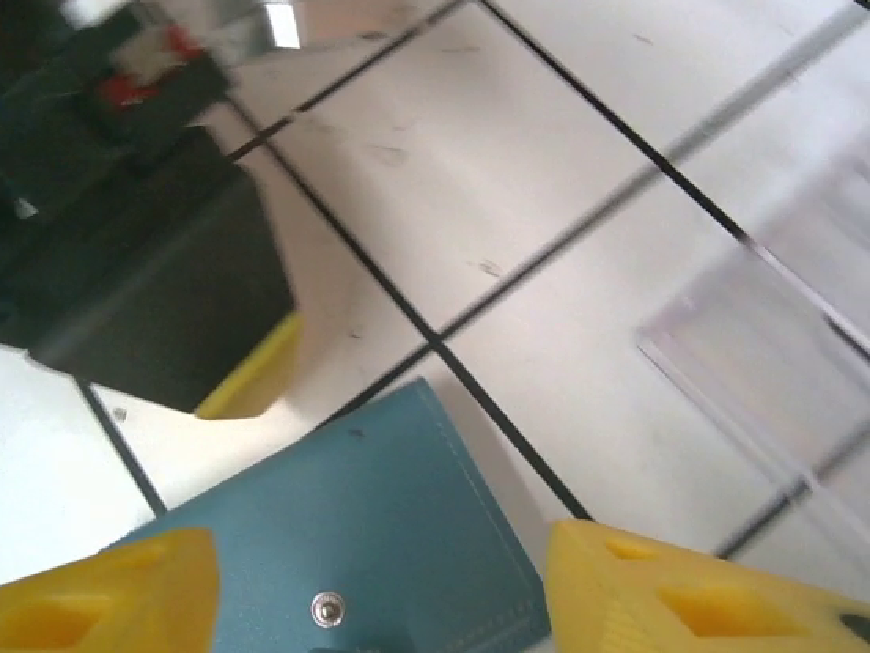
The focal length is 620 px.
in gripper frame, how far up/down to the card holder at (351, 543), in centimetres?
Down: 5.2 centimetres.

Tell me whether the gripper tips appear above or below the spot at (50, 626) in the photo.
Above.

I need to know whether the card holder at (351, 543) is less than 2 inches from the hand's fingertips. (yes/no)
No.

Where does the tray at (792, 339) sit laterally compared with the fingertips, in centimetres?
Right: 12.8 centimetres.

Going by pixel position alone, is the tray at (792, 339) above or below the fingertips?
Above.

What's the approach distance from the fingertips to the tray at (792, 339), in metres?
0.100 metres.

